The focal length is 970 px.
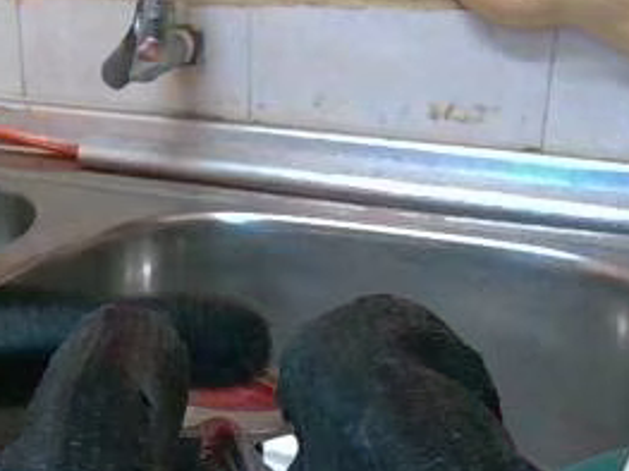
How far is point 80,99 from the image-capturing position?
70.1 cm

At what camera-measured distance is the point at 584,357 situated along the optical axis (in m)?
0.512

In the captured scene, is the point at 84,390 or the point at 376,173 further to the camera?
the point at 376,173

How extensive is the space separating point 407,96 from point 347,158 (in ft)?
0.173

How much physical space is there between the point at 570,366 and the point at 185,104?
310 mm

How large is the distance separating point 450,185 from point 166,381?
1.673 ft

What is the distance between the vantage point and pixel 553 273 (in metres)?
0.514

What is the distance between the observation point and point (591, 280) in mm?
505

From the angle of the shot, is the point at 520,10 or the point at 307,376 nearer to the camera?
the point at 307,376

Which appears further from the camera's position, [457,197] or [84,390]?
[457,197]

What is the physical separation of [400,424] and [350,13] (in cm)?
55.7

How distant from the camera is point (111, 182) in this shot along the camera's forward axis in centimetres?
62.4

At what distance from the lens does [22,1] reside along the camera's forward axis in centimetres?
69.4

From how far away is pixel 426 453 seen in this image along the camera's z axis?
0.070 metres

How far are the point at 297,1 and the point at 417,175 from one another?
13.8 cm

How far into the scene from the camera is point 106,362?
79 millimetres

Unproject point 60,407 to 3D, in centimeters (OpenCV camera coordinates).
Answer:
(-1.9, 1.3, 7.1)

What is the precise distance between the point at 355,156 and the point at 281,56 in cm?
8.5

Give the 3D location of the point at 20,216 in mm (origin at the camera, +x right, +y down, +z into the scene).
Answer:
(-189, -12, 599)

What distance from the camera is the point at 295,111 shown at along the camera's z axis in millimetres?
642

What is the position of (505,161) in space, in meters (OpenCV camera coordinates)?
(0.109, -0.043, 0.588)
